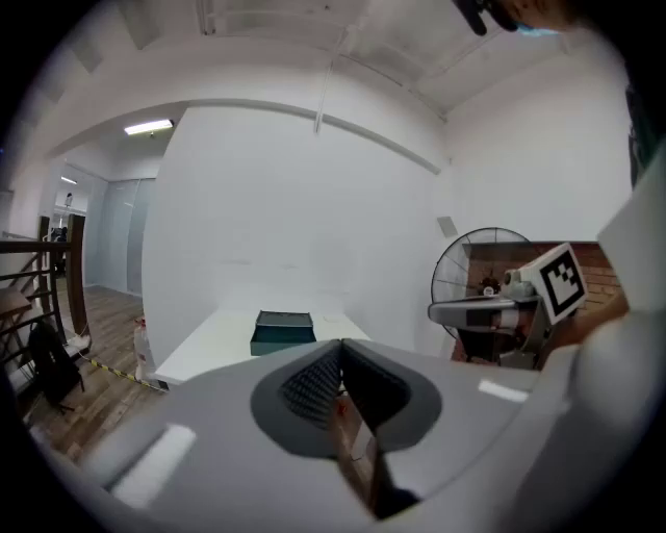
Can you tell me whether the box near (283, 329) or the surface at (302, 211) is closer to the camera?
the box near (283, 329)

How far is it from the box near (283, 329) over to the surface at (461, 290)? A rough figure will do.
1579 millimetres

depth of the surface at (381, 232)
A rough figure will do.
1075 millimetres

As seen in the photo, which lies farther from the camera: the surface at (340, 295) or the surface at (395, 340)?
the surface at (395, 340)

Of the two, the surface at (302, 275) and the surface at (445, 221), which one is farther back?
the surface at (445, 221)

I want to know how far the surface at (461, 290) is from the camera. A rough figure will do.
1263 millimetres

